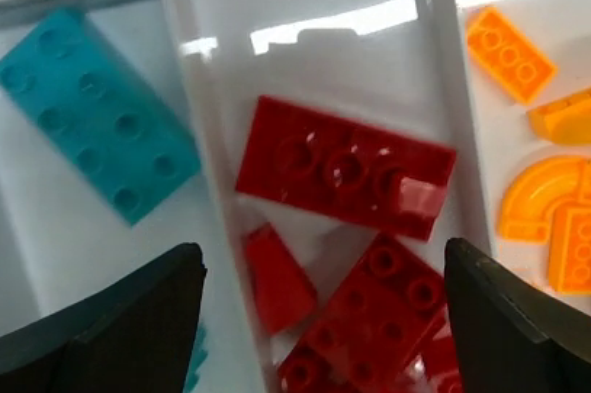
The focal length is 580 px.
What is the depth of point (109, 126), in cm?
17.4
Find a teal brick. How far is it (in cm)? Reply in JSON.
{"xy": [93, 110], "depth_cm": 17.3}
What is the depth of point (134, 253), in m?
0.204
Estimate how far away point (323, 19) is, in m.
0.191
